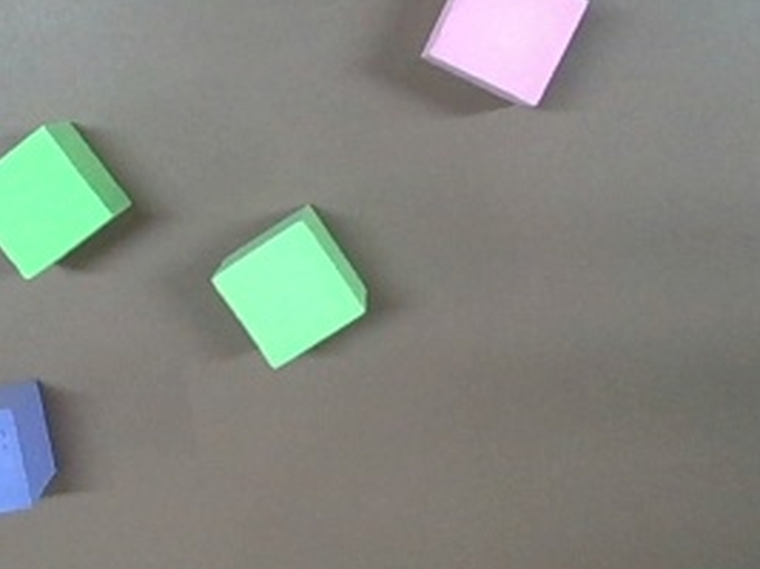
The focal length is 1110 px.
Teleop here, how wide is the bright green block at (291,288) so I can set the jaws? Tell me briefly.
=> Looks like 0.065m.
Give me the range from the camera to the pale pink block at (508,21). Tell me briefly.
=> It's roughly 0.563m from the lens.
